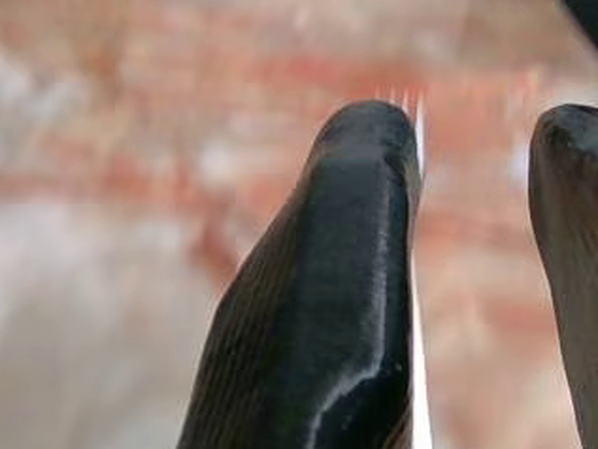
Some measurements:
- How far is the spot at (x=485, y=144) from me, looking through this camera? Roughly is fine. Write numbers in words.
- Thirty centimetres.
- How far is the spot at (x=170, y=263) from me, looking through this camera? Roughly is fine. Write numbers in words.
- Twenty-two centimetres.
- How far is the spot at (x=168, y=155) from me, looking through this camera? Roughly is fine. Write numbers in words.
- Twenty-seven centimetres.
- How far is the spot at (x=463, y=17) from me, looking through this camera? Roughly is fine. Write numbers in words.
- Forty-four centimetres.
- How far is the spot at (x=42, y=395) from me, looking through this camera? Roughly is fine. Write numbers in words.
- Eighteen centimetres.
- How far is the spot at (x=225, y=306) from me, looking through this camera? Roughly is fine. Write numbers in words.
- Seven centimetres.
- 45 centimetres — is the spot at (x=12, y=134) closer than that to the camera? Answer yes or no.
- Yes.
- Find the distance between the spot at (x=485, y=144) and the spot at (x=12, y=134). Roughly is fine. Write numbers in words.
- Eighteen centimetres.
